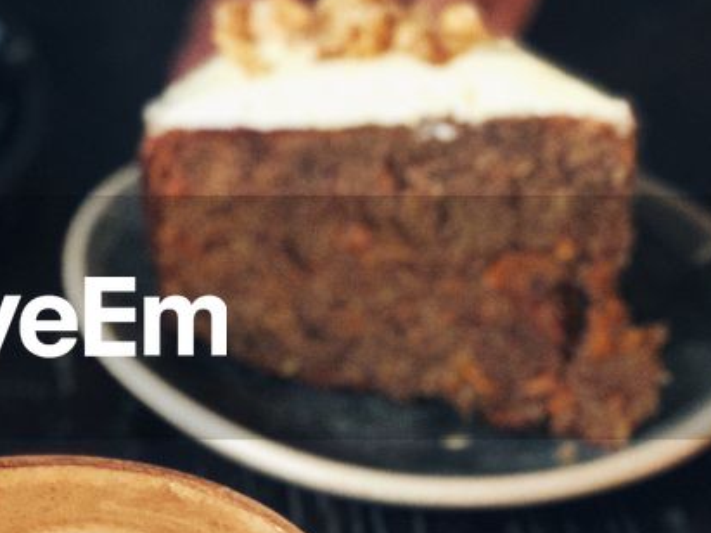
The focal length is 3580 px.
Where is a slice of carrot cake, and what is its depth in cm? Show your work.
Location: (405, 211)
Endpoints: (170, 87), (658, 353)
Size in pixels = √((658 - 170)² + (353 - 87)²) = 556 px
Actual size ≈ 12.4 cm
Depth = focal length × actual size / size in pixels = 3580 × 12.4 / 556 = 79.8 cm
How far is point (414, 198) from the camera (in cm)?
80.6
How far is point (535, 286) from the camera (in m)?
0.795
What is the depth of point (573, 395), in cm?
76.8
